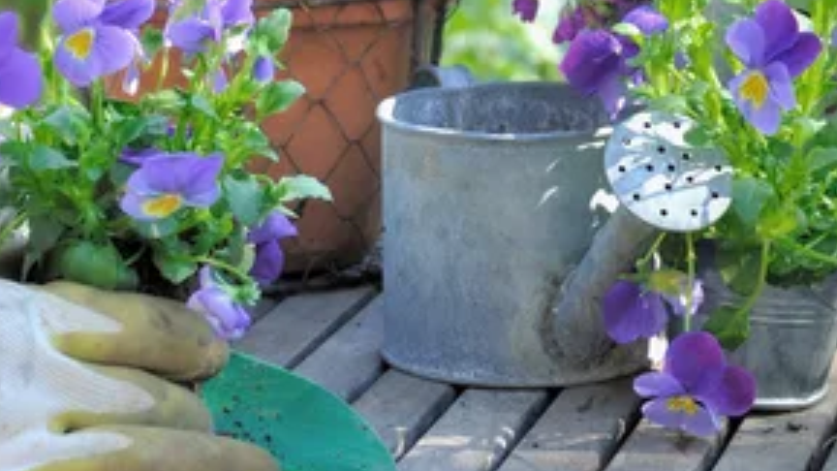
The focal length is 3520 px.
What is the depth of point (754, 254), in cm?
138.4
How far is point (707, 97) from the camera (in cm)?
137.2
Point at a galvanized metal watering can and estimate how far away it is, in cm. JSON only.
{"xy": [512, 234], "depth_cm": 142.5}
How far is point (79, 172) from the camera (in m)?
1.340
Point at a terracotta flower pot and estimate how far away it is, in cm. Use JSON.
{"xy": [329, 62], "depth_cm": 159.3}
